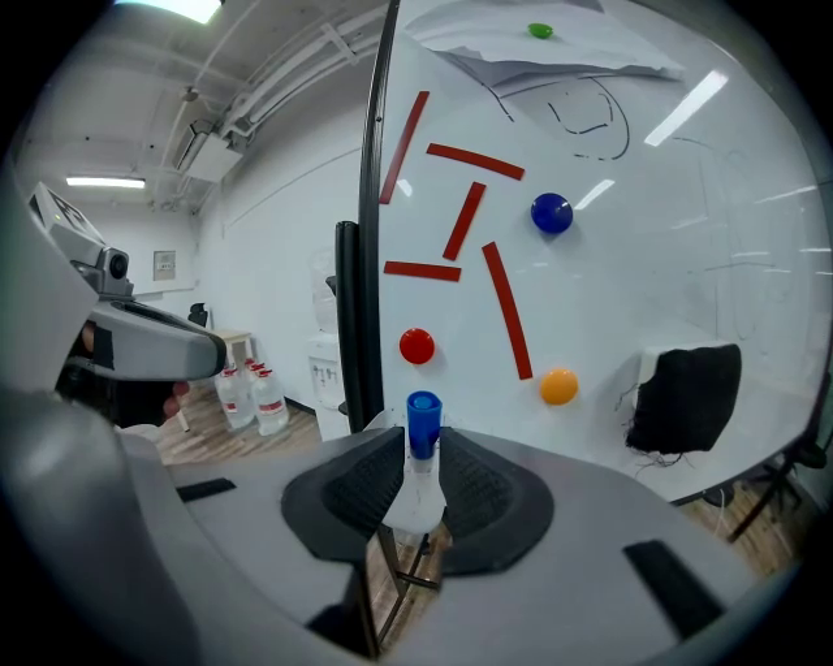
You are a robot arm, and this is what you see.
Operator: Between the marker near column 424, row 423 and the orange magnet near column 559, row 384, which is at greater depth? Return JSON.
Robot: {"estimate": "orange magnet"}
Operator: What's the grasp width for the red magnet near column 418, row 345, in cm? No need to be exact. Return JSON.
Robot: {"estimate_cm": 3}
Operator: How long would a straight line from the marker near column 424, row 423 to the blue magnet near column 551, row 215 be, in cm? No need to be exact. Return JSON.
Robot: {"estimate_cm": 15}
